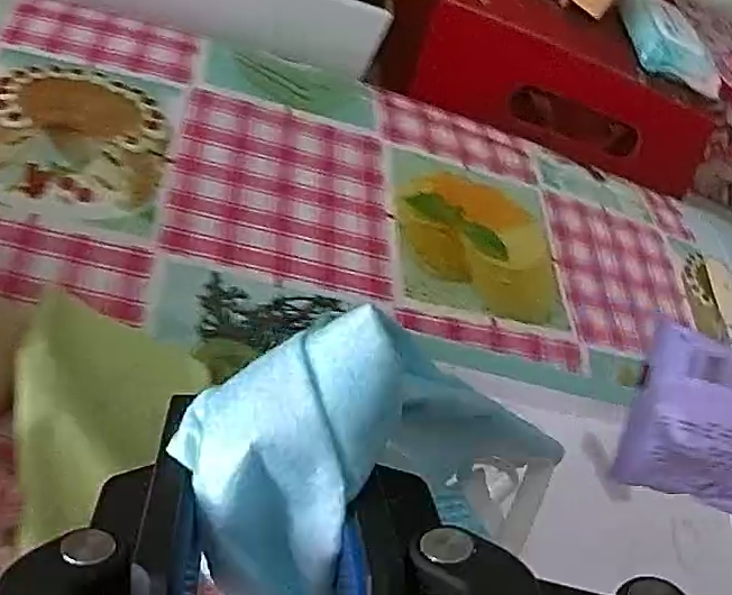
1. If I drew a straight line from the spot at pixel (182, 110) to the spot at pixel (200, 56), how long would it be? (in cm) Reply in plain English.
As the crow flies, the spot at pixel (182, 110) to the spot at pixel (200, 56) is 5.3cm.
2. Estimate the real-world distance between the spot at pixel (612, 451) and the spot at pixel (351, 11). (in cm) Reply in plain English.
As the crow flies, the spot at pixel (612, 451) to the spot at pixel (351, 11) is 34.0cm.
3. Tell me which of the spot at pixel (351, 11) and the spot at pixel (182, 110) sits nearer to the lens. Reply in plain English.
In the depth comparison of the spot at pixel (351, 11) and the spot at pixel (182, 110), the closer one is the spot at pixel (182, 110).
4. Distance of the spot at pixel (612, 451) from the lens? (in cm) Reply in plain English.
From the viewpoint of this photo, the spot at pixel (612, 451) is 36.0cm away.
